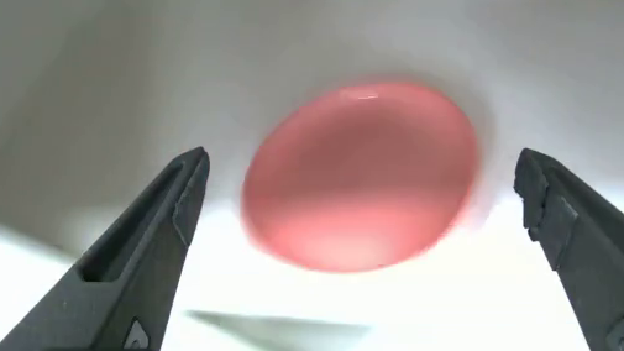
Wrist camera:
Prompt: Out of the red plate at column 363, row 177 and the spot at column 90, row 229, which is closer in?
Response: the red plate at column 363, row 177

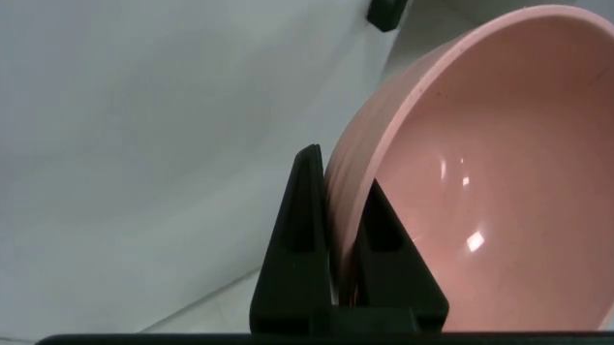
Prompt: Out of the spot at column 31, row 27 and the spot at column 506, row 171, which is closer in?
Response: the spot at column 31, row 27

